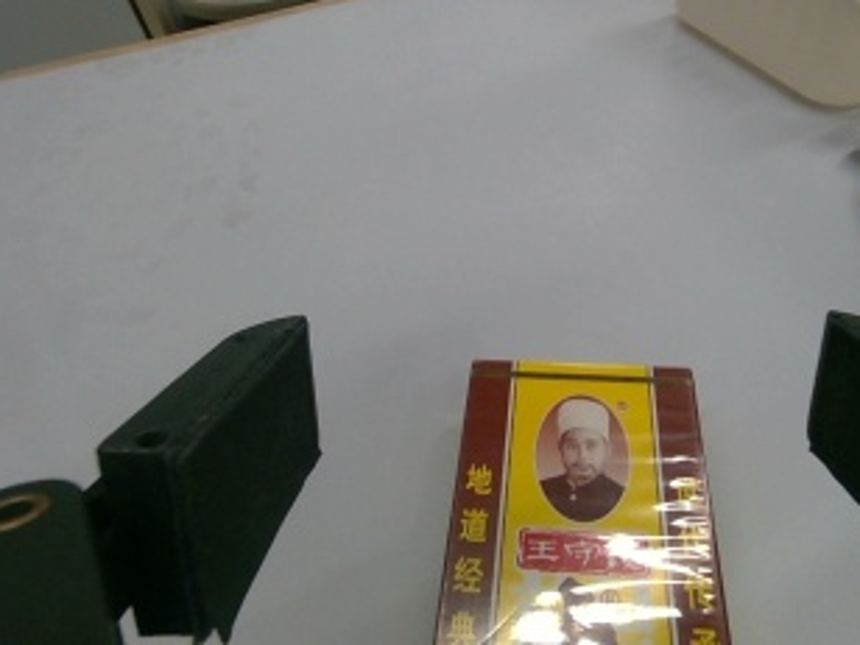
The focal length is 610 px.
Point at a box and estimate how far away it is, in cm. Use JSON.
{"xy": [579, 537], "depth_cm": 13.1}
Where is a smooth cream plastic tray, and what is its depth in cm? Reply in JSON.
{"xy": [850, 37], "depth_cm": 24.5}
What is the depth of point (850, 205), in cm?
23.4
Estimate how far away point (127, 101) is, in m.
0.306
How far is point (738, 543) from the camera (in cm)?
15.2
